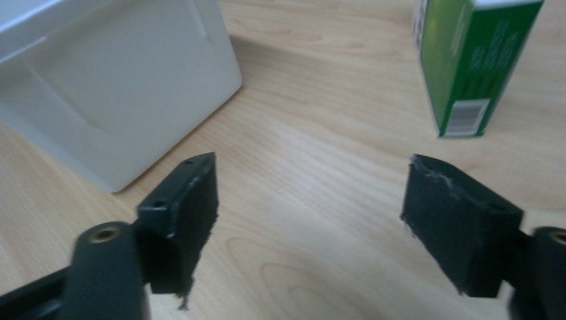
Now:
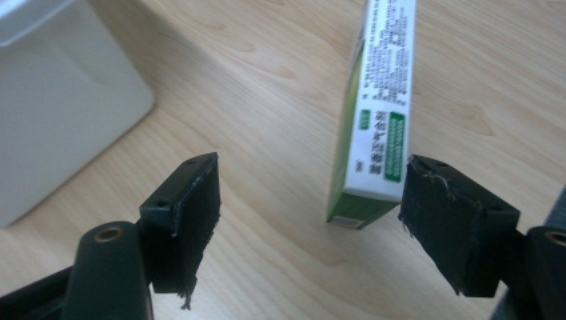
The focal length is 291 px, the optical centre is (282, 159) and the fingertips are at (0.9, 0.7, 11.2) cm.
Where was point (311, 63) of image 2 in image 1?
[376, 35]
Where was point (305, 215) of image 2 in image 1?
[413, 136]
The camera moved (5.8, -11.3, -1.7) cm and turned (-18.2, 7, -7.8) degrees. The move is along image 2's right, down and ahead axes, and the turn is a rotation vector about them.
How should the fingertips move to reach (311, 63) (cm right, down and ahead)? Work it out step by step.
Match in image 1: (376, 35)
Lens distortion: small
With the camera's turn undone = (376, 35) rotated by (18.2, -7, 7.8) degrees = (378, -72)
Shift in y = -72 - 63 = -135 px
Pixels from centre = -72 - 159 = -231 px
Depth = (focal length * move down - pixels from centre * move ahead) / shift = (291 * (-11.3) - (-231) * (-1.7)) / (-135) = (-3288.3 - 392.7) / (-135) = -3681 / (-135) = 27.3 cm
Right of the camera = (x - centre x) * depth / focal length = (311 - 282) * 27.3 / 291 = 2.7 cm
Down from the camera = (y - centre y) * depth / focal length = (63 - 159) * 27.3 / 291 = -9.0 cm
Offset = (right, down, depth) - fingertips = (2.7, -9.0, 27.3) - (0.9, 0.7, 11.2) = (1.8, -9.7, 16.1) cm
Between the fingers? no
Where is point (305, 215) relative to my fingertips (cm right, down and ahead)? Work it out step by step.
Match in image 1: (413, 136)
Lens distortion: small
With the camera's turn undone = (413, 136) rotated by (18.2, -7, 7.8) degrees = (388, 58)
Shift in y = 58 - 215 = -157 px
Pixels from centre = 58 - 159 = -101 px
Depth = (focal length * move down - pixels from centre * move ahead) / shift = (291 * (-11.3) - (-101) * (-1.7)) / (-157) = (-3288.3 - 171.7) / (-157) = -3460 / (-157) = 22.0 cm
Right of the camera = (x - centre x) * depth / focal length = (305 - 282) * 22.0 / 291 = 1.7 cm
Down from the camera = (y - centre y) * depth / focal length = (215 - 159) * 22.0 / 291 = 4.2 cm
Offset = (right, down, depth) - fingertips = (1.7, 4.2, 22.0) - (0.9, 0.7, 11.2) = (0.8, 3.5, 10.8) cm
Between the fingers? no
